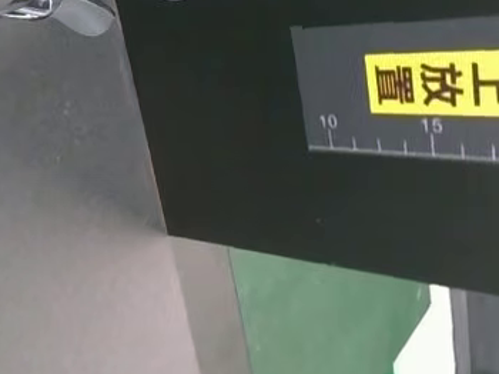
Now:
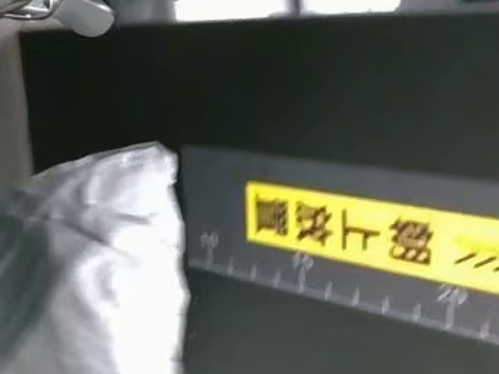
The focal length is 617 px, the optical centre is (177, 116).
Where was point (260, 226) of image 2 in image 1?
[382, 97]
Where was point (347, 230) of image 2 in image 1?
[479, 85]
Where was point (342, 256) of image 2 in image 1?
[477, 112]
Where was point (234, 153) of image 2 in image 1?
[347, 29]
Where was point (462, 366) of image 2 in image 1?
out of view
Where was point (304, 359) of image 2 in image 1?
[440, 225]
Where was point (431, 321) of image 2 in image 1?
out of view
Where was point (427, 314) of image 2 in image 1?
out of view
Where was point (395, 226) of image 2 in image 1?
out of view
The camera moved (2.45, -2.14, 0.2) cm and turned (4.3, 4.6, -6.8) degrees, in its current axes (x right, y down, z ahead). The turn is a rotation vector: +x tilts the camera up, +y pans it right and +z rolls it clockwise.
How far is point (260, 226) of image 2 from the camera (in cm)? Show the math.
Match in image 1: (382, 97)
Lens distortion: small
Without the rotation = (382, 97) rotated by (-4.3, -4.6, 6.8) degrees = (327, 164)
Shift in x = 327 - 260 = 67 px
Pixels from centre = 327 - 177 = 150 px
Depth = (focal length × move right - pixels from centre × move ahead) / shift = (617 × 2.45 - 150 × 0.2) / 67 = (1511.65 - 30) / 67 = 1481.65 / 67 = 22.1 cm
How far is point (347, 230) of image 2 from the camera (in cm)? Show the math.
Match in image 1: (479, 85)
Lens distortion: small
Without the rotation = (479, 85) rotated by (-4.3, -4.6, 6.8) degrees = (419, 163)
Shift in x = 419 - 347 = 72 px
Pixels from centre = 419 - 177 = 242 px
Depth = (focal length × move right - pixels from centre × move ahead) / shift = (617 × 2.45 - 242 × 0.2) / 72 = (1511.65 - 48.4) / 72 = 1463.25 / 72 = 20.3 cm
